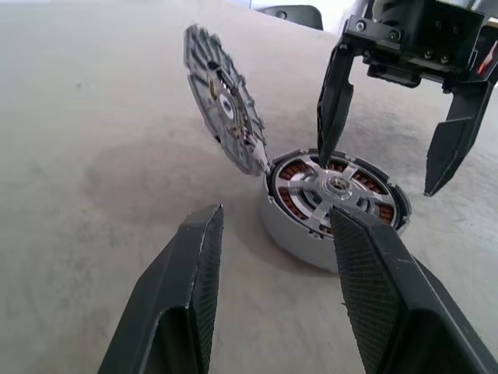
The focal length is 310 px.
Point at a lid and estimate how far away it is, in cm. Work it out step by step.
Pixel: (226, 103)
Edges: (193, 25), (255, 175)
Size in the image = √((255 - 193)² + (175 - 25)²) = 162 px
True size ≈ 8.1 cm
Depth = focal length × true size / size in the image = 310 × 8.1 / 162 = 15.5 cm
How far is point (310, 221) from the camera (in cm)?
15.6
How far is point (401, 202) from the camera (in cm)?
18.2
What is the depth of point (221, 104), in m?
0.158
